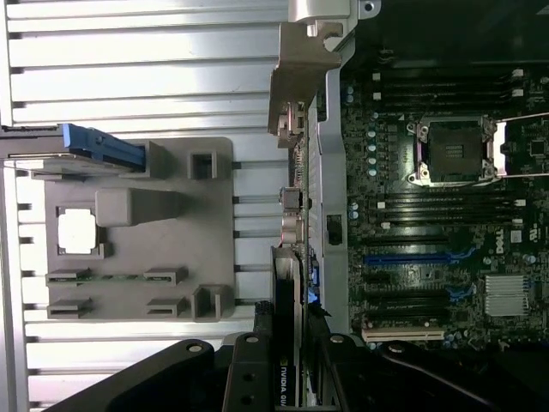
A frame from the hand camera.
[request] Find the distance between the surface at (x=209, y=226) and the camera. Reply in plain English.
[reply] Seen from the camera, the surface at (x=209, y=226) lies at a depth of 39.0 centimeters.
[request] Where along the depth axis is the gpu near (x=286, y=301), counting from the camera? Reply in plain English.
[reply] From the viewpoint of this photo, the gpu near (x=286, y=301) is 13.8 centimeters away.
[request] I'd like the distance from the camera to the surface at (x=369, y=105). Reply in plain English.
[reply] The surface at (x=369, y=105) has a depth from the camera of 36.2 centimeters.
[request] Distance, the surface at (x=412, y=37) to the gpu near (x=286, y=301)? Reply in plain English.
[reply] The vector from the surface at (x=412, y=37) to the gpu near (x=286, y=301) has a length of 27.0 centimeters.
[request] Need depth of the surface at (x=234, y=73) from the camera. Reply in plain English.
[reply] From where the picture was taken, the surface at (x=234, y=73) is about 38.8 centimeters away.
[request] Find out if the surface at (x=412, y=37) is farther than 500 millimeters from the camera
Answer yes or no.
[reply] No
